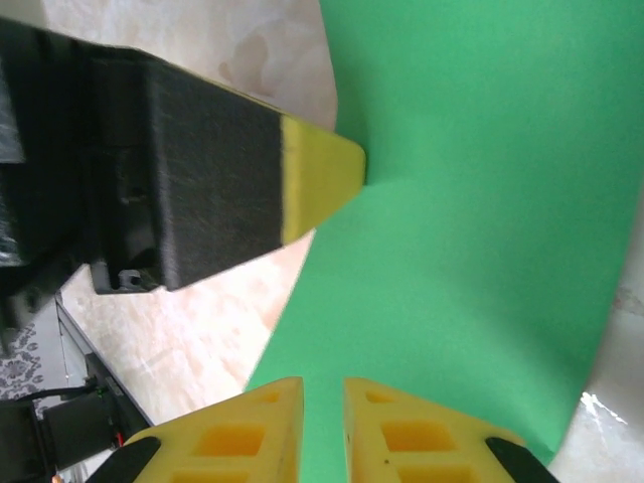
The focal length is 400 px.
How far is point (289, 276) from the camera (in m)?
0.171
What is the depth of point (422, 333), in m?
0.126
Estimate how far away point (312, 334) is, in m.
0.165
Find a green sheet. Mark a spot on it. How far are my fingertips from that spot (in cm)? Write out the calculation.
Where the fingertips would meet: at (325, 395), depth ≈ 9.3 cm
Green sheet: at (459, 286), depth ≈ 11.4 cm
Forward = object depth − fingertip depth = 11.4 − 9.3 = 2.1 cm
Right of the fingertips ≈ 3.9 cm
Down from the fingertips ≈ -2.4 cm
Total distance = √(forward² + right² + down²) = √(2.1² + 3.9² + (-2.4)²) = 5.0 cm
